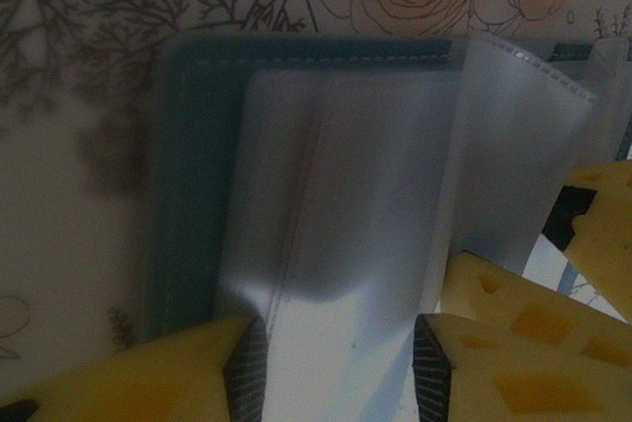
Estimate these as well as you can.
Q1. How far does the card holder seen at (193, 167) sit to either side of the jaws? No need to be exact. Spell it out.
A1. Left: two centimetres

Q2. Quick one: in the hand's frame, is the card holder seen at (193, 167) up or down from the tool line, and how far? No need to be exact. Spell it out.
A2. Up: four centimetres

